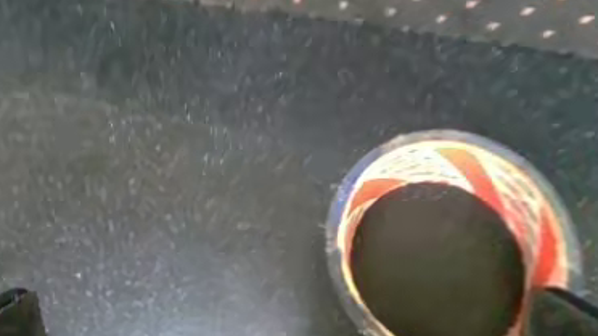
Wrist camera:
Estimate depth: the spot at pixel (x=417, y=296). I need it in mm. roughly 240 mm
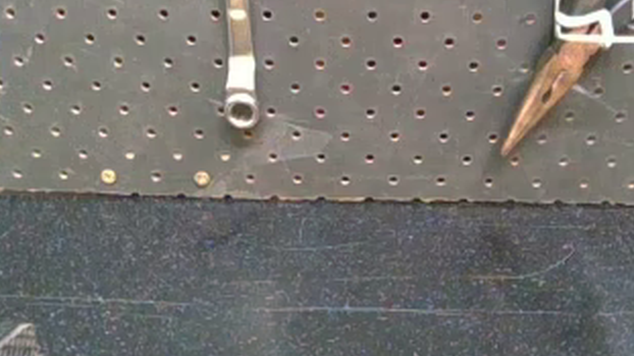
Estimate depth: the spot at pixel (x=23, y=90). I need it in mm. roughly 359 mm
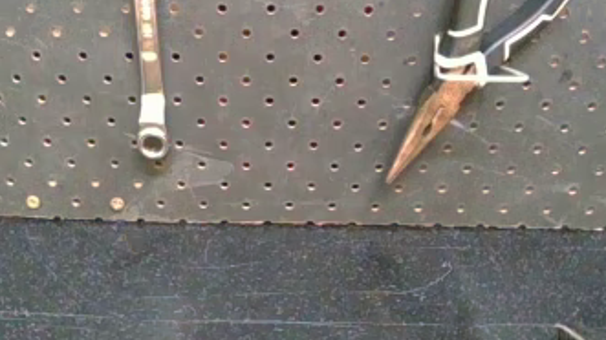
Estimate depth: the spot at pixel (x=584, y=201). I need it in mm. roughly 373 mm
